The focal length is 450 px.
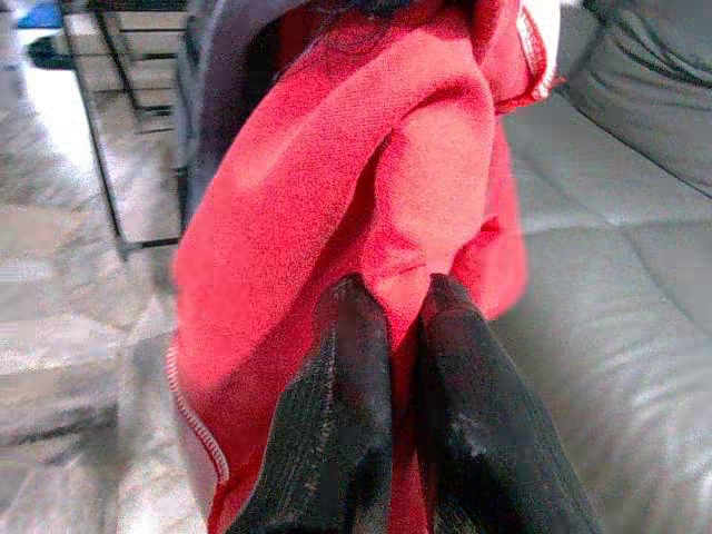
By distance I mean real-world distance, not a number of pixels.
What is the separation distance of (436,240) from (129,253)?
1140 millimetres

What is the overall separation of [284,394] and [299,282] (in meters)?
0.037

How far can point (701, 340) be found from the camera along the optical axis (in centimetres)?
50.9

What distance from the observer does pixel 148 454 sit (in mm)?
754

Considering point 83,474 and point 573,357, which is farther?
point 83,474

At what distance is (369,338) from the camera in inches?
2.69

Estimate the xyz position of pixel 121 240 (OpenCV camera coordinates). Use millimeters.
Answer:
(-548, -54, 1047)

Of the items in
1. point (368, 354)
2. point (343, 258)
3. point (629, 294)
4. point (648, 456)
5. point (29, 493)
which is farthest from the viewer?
point (29, 493)

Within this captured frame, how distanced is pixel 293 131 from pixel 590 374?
0.498m

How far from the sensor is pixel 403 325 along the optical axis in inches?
3.04

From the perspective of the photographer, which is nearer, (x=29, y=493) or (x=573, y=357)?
(x=573, y=357)

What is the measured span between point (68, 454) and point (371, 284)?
2.877 feet

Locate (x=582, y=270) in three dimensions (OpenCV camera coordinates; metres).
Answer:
(0.294, 0.009, 0.573)

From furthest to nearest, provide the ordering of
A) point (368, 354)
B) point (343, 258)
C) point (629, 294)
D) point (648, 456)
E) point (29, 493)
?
1. point (29, 493)
2. point (629, 294)
3. point (648, 456)
4. point (343, 258)
5. point (368, 354)

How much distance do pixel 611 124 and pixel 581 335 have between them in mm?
585

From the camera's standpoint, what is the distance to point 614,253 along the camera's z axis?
24.09 inches

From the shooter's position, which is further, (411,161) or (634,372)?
(634,372)

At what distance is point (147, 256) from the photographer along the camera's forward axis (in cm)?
108.8

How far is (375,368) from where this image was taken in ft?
0.213

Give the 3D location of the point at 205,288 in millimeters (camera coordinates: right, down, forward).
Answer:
(-38, 6, 115)

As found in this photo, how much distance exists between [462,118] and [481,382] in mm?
51

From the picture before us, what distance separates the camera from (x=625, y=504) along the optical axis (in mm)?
439

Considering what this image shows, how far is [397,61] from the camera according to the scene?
0.083m
